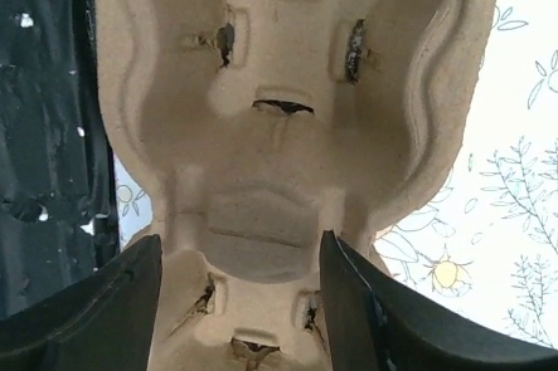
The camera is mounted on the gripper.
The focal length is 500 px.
Q: Is 0.2 metres more than the distance from the fingertips to the brown pulp cup carrier?
(A) Yes
(B) No
A: A
